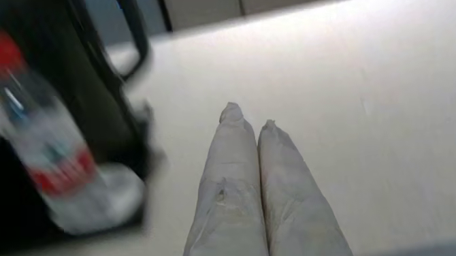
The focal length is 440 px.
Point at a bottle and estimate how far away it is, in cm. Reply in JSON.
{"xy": [90, 193], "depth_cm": 45.2}
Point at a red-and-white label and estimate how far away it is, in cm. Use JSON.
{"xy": [60, 179], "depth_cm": 42.5}
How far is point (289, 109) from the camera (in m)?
0.579
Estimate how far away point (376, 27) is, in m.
0.704
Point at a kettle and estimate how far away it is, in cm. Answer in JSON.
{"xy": [27, 4], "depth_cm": 41.5}
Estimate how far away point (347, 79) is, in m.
0.605
